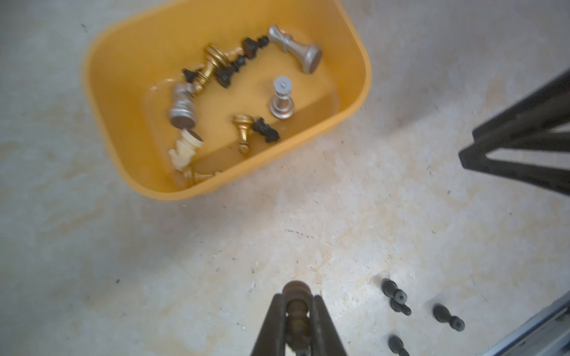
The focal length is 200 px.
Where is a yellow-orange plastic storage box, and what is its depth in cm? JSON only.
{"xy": [139, 55], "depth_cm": 20.6}
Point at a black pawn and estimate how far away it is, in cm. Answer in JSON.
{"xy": [250, 45], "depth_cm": 23.6}
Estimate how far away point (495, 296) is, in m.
0.234
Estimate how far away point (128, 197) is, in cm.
22.0
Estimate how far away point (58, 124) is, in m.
0.224
